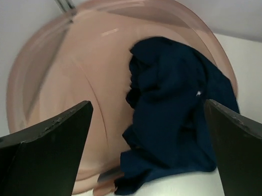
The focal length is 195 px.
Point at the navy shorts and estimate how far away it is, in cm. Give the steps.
Pixel: (173, 110)
Opposite edges: (173, 174), (189, 46)
Apparent size = √((189 − 173)² + (174 − 46)²) = 129 px
True size ≈ 23.5 cm
Depth = focal length × true size / apparent size = 195 × 23.5 / 129 = 35.5 cm
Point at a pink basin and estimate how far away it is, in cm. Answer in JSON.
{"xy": [48, 75], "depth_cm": 45.1}
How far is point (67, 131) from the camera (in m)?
0.105
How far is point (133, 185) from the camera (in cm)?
30.7
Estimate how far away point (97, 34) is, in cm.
49.6
